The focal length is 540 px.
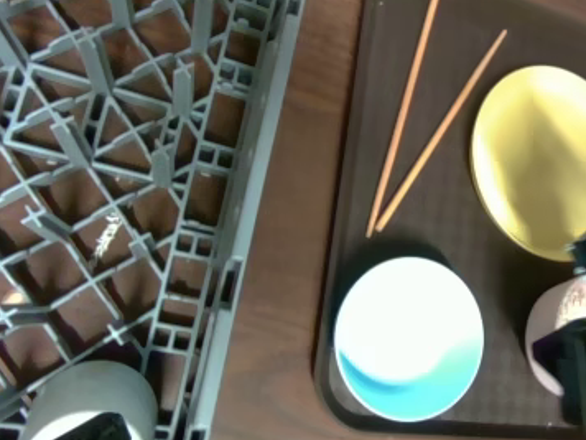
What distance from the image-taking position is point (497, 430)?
1.439ft

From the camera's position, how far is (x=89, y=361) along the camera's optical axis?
382mm

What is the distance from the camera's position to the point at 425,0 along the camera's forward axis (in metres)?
0.489

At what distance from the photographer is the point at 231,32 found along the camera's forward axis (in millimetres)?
437

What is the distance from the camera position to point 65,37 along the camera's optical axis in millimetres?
403

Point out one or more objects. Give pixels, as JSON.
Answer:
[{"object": "white bowl", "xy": [557, 322]}]

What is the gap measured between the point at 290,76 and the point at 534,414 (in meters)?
0.366

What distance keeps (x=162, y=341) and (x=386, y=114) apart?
0.844 ft

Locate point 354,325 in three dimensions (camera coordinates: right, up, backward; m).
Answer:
(0.050, -0.084, -0.420)

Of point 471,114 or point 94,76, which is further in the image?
point 471,114

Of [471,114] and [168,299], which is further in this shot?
[471,114]

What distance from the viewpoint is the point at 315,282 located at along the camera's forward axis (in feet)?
1.411

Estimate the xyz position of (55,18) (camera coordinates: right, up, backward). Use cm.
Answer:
(-16.4, 14.0, -41.1)

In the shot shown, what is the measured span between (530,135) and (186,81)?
12.44 inches

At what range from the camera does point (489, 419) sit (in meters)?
0.438

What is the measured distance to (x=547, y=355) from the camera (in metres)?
0.381

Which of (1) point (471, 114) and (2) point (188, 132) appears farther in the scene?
(1) point (471, 114)

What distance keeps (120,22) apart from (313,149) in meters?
0.165
